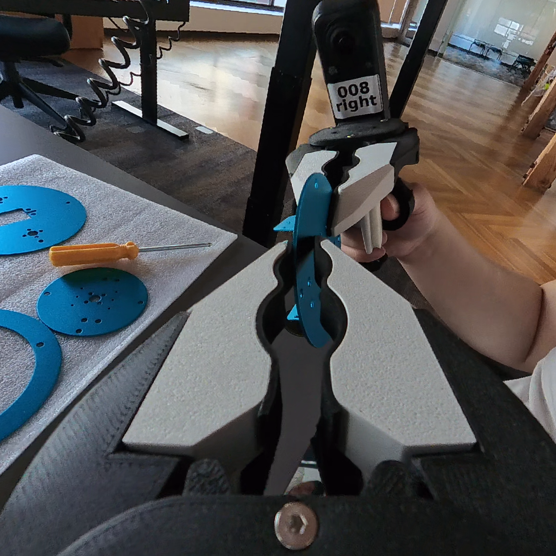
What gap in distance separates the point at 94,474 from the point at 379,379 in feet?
0.179

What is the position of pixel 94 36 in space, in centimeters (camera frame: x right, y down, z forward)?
(-149.2, -200.6, 310.4)

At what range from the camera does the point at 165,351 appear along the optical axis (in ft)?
0.283

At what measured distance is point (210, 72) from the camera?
3455 mm

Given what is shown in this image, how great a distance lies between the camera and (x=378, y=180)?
19.3 centimetres

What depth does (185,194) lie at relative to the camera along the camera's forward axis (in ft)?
5.908

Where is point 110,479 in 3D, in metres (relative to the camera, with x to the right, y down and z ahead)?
(-0.027, 0.033, 0.062)

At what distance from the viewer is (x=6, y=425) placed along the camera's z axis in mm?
234

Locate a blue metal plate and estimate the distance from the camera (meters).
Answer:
[310, 203], 0.157 meters

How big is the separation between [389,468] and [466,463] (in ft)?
0.045

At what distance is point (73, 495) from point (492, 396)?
0.077 meters

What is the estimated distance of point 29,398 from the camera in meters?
0.248

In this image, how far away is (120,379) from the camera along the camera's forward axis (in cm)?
8.0

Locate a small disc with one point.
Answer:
(92, 300)

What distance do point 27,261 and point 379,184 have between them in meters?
0.313

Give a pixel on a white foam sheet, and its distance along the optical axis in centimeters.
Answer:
(157, 263), 36.8 centimeters

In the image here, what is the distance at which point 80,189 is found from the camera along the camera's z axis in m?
0.436

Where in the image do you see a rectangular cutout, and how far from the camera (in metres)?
[6,219], 0.376 metres

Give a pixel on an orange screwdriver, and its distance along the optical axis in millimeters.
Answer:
(92, 254), 341 millimeters
